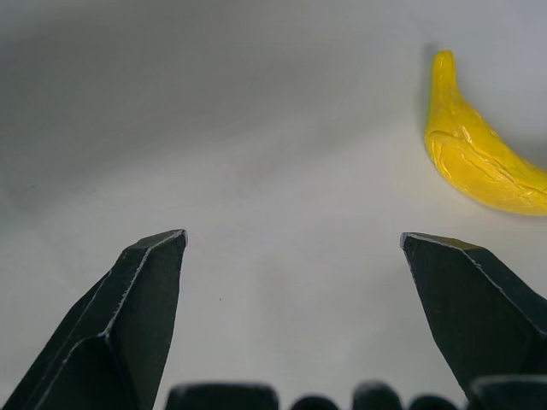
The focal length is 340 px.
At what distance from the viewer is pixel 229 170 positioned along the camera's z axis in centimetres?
16.8

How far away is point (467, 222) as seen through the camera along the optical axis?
18.2 centimetres

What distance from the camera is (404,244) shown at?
10.3 cm

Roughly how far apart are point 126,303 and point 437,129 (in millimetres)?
166

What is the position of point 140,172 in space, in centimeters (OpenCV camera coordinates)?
(-6.3, -1.6, 16.3)

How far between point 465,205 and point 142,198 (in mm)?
169

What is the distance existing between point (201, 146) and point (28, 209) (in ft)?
0.278

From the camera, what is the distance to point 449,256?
78mm

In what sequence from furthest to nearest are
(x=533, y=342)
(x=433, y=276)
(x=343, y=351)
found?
(x=343, y=351) → (x=433, y=276) → (x=533, y=342)

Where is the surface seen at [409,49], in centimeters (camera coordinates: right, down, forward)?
(7.9, -8.8, 18.9)

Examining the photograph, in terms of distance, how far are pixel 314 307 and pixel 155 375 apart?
0.093 m

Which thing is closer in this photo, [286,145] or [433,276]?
[433,276]

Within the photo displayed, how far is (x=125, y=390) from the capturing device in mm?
62

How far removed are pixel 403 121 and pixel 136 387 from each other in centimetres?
17.5

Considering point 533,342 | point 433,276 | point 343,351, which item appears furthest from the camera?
point 343,351

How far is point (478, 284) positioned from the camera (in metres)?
0.069

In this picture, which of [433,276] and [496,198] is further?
[496,198]

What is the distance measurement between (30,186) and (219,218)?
8.9 centimetres

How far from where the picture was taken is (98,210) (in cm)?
15.9

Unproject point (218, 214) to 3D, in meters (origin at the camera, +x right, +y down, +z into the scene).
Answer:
(-0.025, 0.005, 0.164)

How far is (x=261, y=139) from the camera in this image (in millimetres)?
172

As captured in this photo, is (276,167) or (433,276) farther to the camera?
(276,167)

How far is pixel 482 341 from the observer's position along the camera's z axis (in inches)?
2.68
